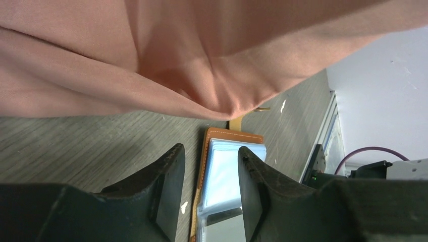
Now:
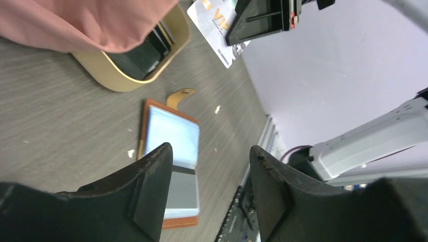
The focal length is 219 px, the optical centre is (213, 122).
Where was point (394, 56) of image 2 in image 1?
out of view
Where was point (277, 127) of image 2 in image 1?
[338, 106]
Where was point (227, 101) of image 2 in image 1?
[294, 90]
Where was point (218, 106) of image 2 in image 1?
[284, 101]
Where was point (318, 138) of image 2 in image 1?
[389, 128]
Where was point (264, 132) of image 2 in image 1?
[326, 117]
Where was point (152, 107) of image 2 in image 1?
[213, 140]
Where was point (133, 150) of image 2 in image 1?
[187, 202]
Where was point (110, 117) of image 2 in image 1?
hidden
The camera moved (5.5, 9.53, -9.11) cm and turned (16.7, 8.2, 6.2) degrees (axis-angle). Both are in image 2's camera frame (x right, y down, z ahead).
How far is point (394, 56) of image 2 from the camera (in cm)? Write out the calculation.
Same point in image 1: out of view, so can't triangulate
Depth ≈ 55.0 cm
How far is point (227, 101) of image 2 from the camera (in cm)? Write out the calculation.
Same point in image 1: (294, 90)
Lens distortion: small
Corrected for the turn = (294, 90) rotated by (-16.7, -8.2, -6.2) degrees = (259, 148)
Shift in y = 148 - 101 = 47 px
Pixels from centre = 148 - 122 = 26 px
Depth = (focal length * move down - pixels from centre * move ahead) / shift = (219 * 9.53 - 26 * (-9.11)) / 47 = (2087.07 - (-236.86)) / 47 = 2323.93 / 47 = 49.4 cm
